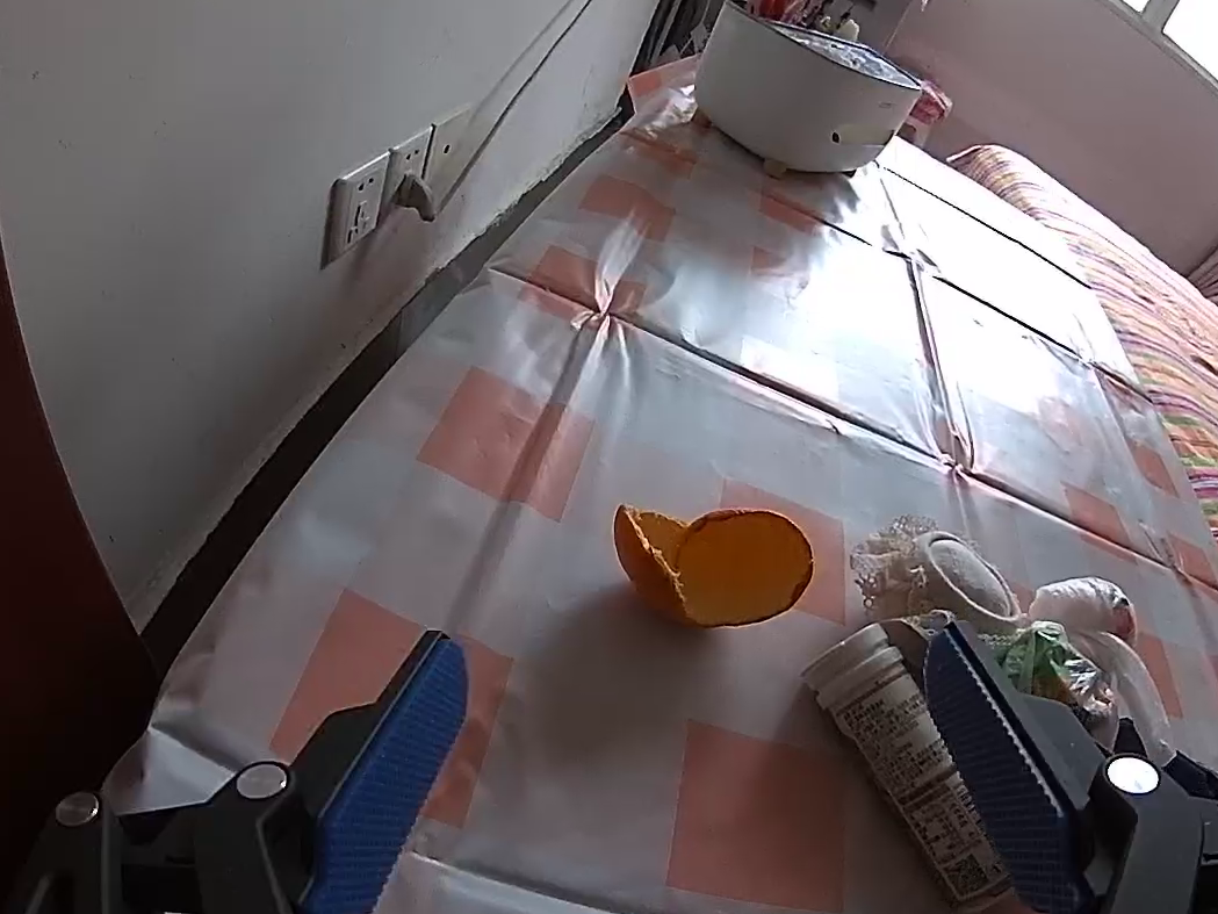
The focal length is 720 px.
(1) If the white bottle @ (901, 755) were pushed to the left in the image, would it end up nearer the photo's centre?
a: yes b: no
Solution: a
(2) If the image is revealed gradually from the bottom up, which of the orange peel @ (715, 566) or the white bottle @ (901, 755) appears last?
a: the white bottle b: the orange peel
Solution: b
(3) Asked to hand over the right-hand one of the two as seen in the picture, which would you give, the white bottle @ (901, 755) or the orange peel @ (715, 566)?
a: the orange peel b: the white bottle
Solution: b
